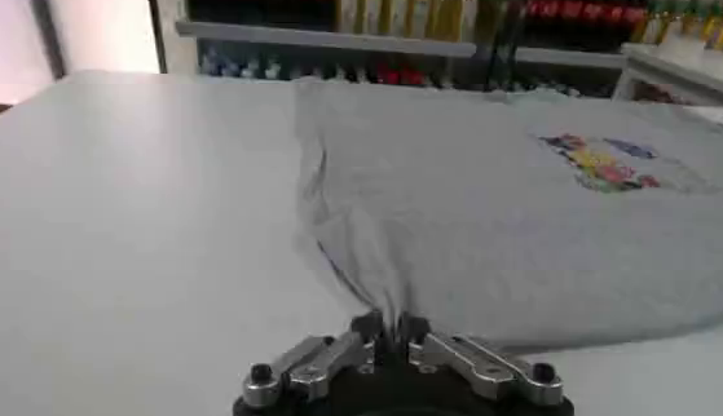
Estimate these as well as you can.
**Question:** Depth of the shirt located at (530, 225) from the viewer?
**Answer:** 29.4 cm.

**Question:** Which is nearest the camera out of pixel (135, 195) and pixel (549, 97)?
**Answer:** Pixel (135, 195).

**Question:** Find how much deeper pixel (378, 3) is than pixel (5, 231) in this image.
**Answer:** 99.5 cm.

